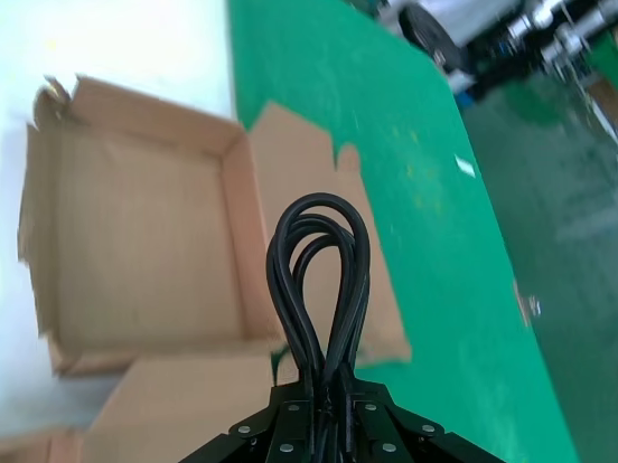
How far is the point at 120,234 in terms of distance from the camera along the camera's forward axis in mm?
400

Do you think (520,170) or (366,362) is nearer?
(366,362)

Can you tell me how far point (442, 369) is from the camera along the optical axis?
0.589m

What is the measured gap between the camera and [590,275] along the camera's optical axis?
2.957 m

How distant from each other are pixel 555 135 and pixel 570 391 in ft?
8.703

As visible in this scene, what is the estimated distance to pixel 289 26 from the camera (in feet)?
2.341

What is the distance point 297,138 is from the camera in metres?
0.550

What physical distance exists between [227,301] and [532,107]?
13.741 feet

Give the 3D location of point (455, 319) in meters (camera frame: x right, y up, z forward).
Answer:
(0.217, -0.131, 0.655)

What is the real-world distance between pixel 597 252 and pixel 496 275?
10.129 feet

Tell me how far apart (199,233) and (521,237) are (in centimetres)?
248.8

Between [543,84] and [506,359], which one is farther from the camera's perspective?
[543,84]

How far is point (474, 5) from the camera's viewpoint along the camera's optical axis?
2.252m

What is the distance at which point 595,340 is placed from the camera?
2.552m

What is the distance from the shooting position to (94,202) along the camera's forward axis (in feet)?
1.299

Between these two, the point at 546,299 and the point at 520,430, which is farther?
the point at 546,299

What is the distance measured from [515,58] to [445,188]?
82.71 inches

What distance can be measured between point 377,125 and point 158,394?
0.575 m

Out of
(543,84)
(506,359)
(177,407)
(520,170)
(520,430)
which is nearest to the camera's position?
(177,407)

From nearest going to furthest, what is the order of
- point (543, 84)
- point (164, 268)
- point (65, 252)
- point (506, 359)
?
point (65, 252), point (164, 268), point (506, 359), point (543, 84)

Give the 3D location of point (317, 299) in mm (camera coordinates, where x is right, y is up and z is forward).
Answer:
(9, -73, 475)

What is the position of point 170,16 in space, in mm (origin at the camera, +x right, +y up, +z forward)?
(-183, 285, 572)

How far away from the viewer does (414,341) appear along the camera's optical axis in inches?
22.74
